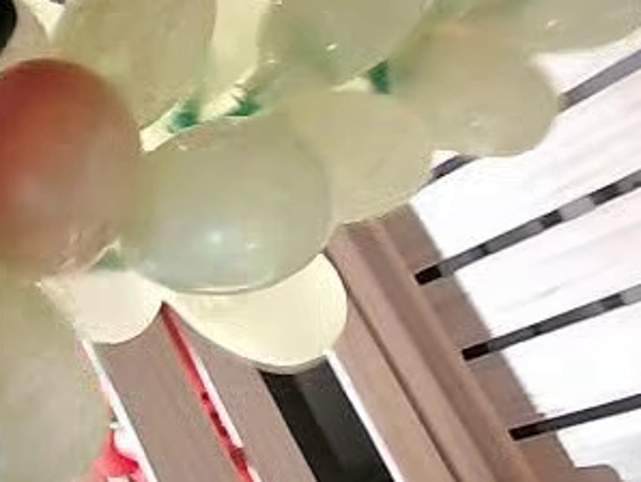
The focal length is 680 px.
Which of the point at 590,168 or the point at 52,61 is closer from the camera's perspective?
the point at 52,61

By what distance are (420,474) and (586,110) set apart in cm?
30.7

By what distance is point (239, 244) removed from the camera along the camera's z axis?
9.8cm

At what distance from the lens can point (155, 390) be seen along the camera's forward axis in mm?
498

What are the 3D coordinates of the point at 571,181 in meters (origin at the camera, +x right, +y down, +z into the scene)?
(0.192, -0.048, 0.597)

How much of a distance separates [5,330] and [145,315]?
2.4 centimetres

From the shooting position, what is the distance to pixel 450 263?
66.1 centimetres

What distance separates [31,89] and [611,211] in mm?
565

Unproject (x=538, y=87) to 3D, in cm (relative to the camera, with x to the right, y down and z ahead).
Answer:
(3.8, -2.8, 13.3)

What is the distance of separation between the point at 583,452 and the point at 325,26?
60.5 centimetres

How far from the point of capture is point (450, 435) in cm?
63.2

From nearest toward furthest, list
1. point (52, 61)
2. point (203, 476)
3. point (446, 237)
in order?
point (52, 61), point (203, 476), point (446, 237)

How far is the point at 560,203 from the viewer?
0.60 metres

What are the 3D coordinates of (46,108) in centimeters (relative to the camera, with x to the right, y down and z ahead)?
(-3.7, -1.8, 8.8)

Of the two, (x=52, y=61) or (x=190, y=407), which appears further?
(x=190, y=407)

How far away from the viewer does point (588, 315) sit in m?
0.62

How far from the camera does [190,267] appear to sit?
0.10m

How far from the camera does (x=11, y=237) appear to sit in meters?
0.09

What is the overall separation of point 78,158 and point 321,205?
0.04 meters

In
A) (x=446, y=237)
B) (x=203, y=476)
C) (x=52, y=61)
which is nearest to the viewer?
(x=52, y=61)

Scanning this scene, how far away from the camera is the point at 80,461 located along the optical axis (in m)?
0.10
